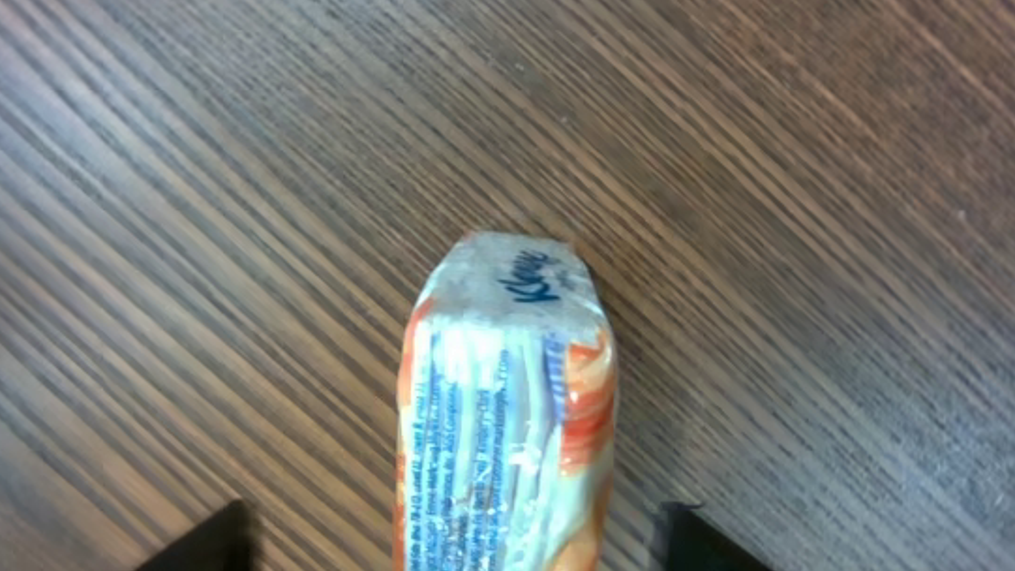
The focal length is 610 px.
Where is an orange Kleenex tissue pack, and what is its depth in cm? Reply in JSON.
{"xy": [507, 382], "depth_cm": 7.4}
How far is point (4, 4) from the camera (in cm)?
13.4
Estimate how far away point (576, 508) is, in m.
0.077
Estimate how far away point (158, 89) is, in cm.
13.1
